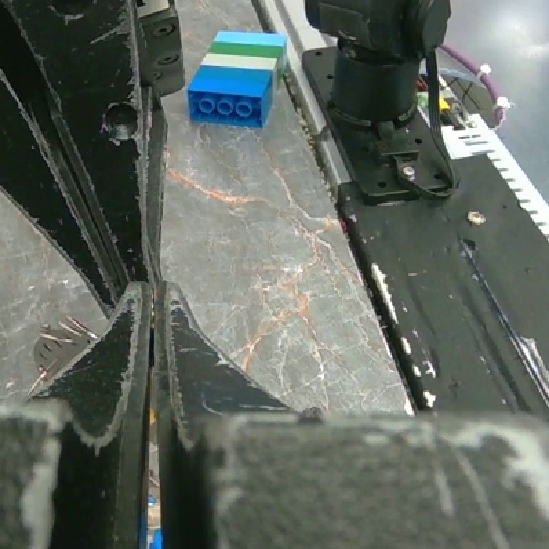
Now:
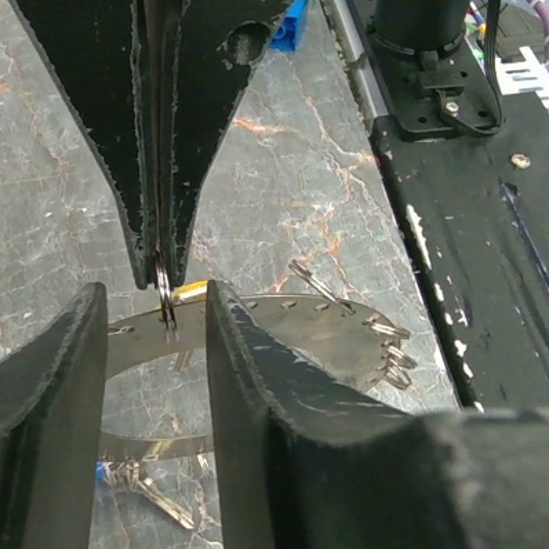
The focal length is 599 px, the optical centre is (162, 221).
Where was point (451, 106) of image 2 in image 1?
[408, 171]
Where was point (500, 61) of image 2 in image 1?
[450, 128]
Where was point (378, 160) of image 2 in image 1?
[344, 224]
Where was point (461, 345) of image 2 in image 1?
[430, 396]
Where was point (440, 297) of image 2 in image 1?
[408, 350]
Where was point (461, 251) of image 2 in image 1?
[425, 305]
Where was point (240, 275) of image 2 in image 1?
[215, 337]
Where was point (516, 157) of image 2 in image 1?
[472, 215]
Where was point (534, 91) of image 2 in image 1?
[485, 154]
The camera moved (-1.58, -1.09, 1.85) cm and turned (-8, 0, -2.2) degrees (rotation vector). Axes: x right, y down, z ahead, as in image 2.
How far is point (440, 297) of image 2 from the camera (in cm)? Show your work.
In image 1: (408, 350)
Lens distortion: small
Without the rotation = (408, 350) rotated by (8, 0, 2.2) degrees = (399, 274)
Parallax in x = 399 - 440 = -41 px
Pixels from centre = 399 - 162 = 237 px
Depth = (focal length * move right - pixels from centre * move ahead) / parallax = (599 * (-1.58) - 237 * 1.85) / (-41) = (-946.42 - 438.45) / (-41) = -1384.87 / (-41) = 33.8 cm
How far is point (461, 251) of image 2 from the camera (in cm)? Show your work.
In image 1: (425, 305)
Lens distortion: small
Without the rotation = (425, 305) rotated by (8, 0, 2.2) degrees = (420, 231)
Parallax in x = 420 - 461 = -41 px
Pixels from centre = 420 - 162 = 258 px
Depth = (focal length * move right - pixels from centre * move ahead) / parallax = (599 * (-1.58) - 258 * 1.85) / (-41) = (-946.42 - 477.3) / (-41) = -1423.72 / (-41) = 34.7 cm
